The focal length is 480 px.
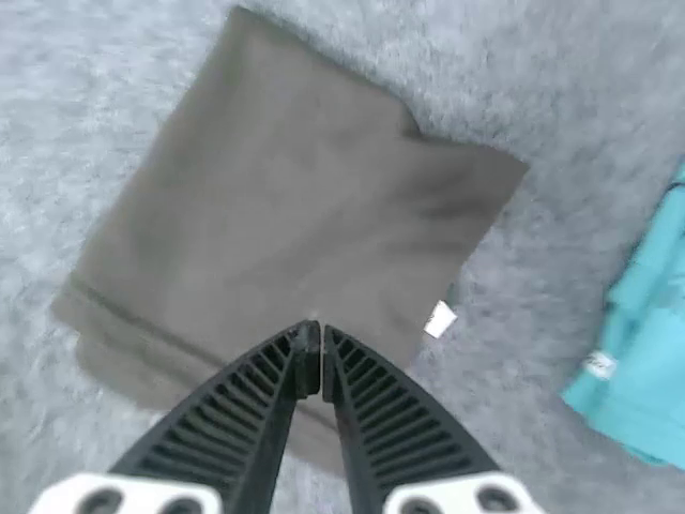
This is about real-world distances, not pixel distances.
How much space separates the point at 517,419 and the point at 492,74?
0.552 ft

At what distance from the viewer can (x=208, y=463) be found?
0.270ft

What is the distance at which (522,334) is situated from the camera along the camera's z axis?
0.235 m

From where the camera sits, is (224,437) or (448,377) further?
(448,377)

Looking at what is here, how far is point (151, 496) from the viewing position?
0.071 m

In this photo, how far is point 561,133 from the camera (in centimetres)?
23.5

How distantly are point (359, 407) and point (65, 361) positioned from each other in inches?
7.92

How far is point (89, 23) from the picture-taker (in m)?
0.242

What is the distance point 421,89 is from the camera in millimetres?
237

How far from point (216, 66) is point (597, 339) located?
22.8 centimetres

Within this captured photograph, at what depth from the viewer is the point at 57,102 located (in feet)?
0.795

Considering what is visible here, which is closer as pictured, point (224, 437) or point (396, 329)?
point (224, 437)

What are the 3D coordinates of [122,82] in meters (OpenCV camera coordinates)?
(-0.115, -0.087, 0.242)

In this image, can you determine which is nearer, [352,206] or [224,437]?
[224,437]

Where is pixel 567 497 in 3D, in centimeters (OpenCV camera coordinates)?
(10.4, 11.6, 23.4)

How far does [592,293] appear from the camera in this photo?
234mm

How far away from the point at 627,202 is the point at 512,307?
7.5cm

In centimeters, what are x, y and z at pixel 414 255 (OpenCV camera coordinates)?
(3.0, -0.1, 23.7)

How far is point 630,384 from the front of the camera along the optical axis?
0.696ft

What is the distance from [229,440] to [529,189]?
0.638 feet
